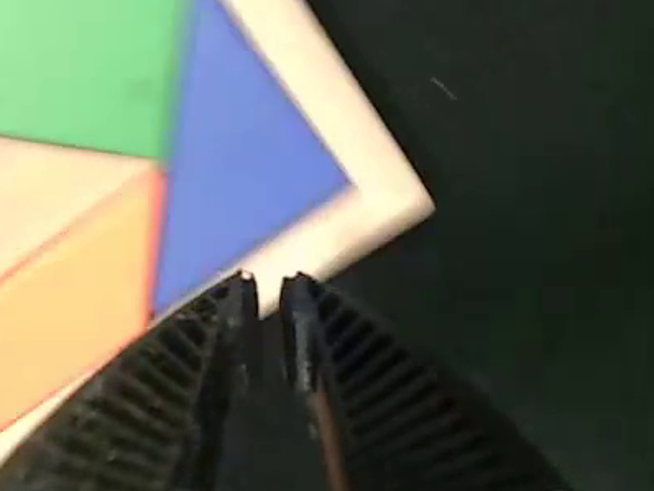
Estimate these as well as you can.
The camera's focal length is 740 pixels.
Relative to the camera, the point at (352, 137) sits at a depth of 14 cm.
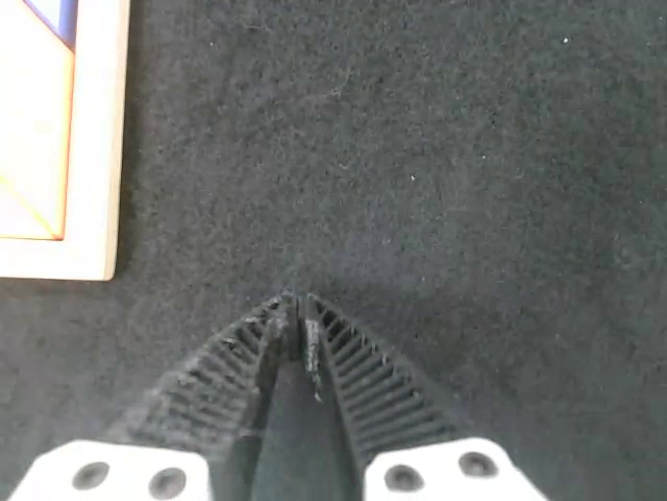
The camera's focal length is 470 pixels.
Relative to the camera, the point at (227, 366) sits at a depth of 10 cm.
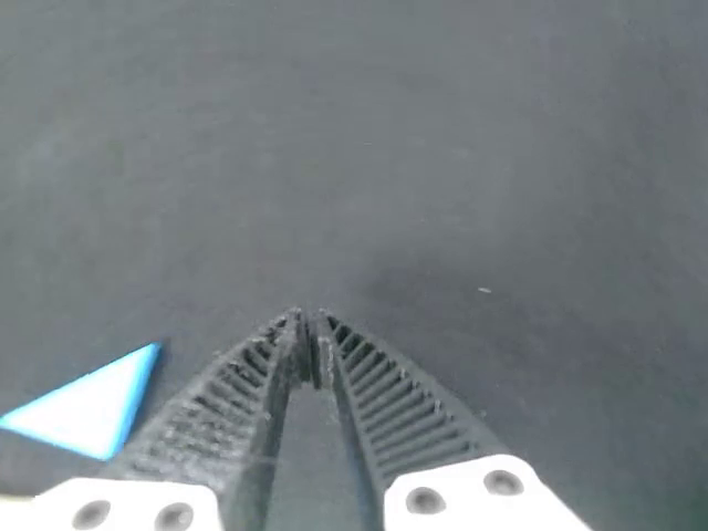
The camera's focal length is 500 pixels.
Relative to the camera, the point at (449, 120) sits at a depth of 16 cm.
